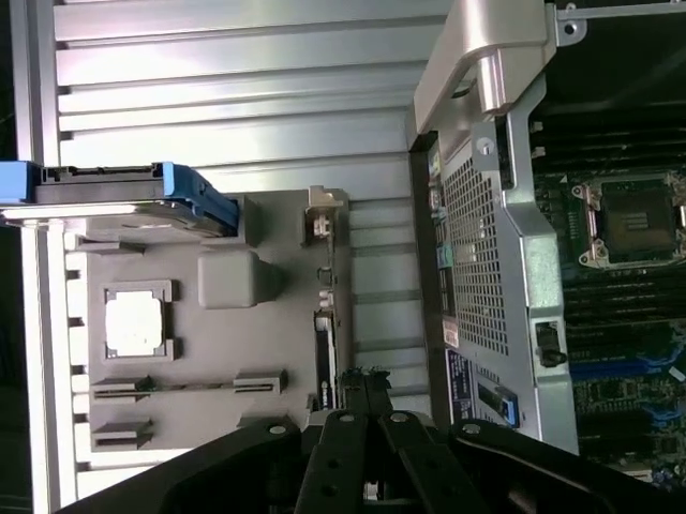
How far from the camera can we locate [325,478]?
0.257ft

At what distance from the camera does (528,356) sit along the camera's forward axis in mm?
188

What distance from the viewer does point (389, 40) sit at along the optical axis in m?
0.362

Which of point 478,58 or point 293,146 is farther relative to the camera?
point 293,146

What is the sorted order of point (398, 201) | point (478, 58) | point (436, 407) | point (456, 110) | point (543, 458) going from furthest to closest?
point (398, 201) > point (436, 407) > point (456, 110) > point (478, 58) > point (543, 458)

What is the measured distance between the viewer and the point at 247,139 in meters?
0.360

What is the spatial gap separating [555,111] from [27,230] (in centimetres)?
45.0

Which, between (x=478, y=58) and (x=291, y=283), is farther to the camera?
(x=291, y=283)

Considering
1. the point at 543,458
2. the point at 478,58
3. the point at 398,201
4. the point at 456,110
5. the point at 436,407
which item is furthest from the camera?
the point at 398,201

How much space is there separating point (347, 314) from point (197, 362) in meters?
0.128

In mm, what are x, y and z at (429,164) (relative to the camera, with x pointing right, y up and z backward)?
(70, 78, -338)

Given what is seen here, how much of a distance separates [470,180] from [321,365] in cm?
14.7

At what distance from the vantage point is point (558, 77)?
0.921 feet

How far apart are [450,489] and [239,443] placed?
0.047m

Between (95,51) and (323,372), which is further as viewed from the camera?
(95,51)

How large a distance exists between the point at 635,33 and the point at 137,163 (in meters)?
0.358

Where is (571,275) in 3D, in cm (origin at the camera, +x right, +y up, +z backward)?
(18.4, -1.1, -33.6)

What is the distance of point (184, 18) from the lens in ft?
1.196

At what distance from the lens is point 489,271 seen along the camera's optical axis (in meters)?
0.229

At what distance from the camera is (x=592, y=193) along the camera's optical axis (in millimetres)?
337

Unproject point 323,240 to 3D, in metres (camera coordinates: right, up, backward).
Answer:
(-0.015, 0.018, -0.347)

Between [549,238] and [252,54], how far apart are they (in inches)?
11.70

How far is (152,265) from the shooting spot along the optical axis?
0.344m
